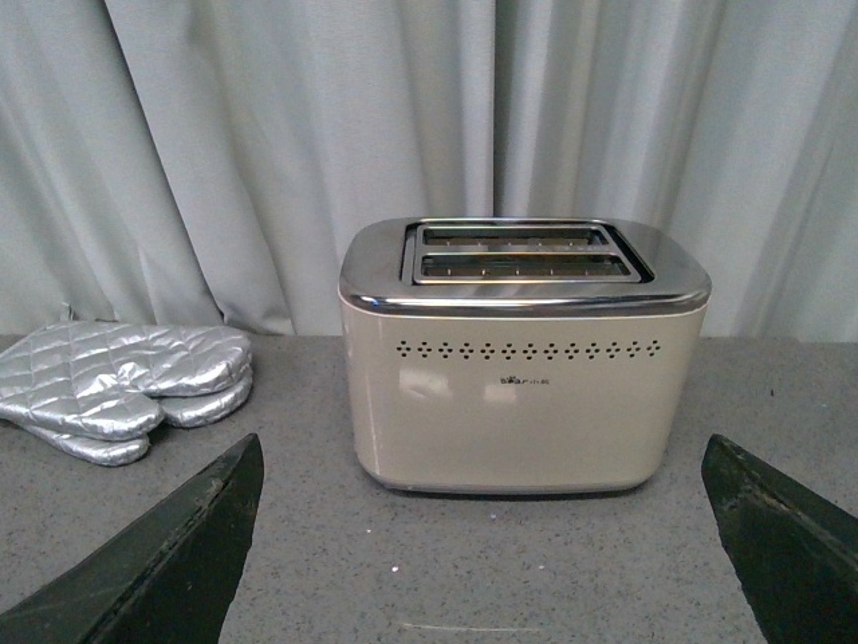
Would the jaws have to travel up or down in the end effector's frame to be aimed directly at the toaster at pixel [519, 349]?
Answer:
down
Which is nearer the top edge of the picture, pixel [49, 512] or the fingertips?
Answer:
the fingertips
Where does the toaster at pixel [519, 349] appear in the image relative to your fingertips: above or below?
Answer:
above
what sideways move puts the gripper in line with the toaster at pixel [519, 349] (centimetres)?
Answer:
4.7 centimetres right
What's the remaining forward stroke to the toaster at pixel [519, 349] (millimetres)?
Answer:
207 millimetres
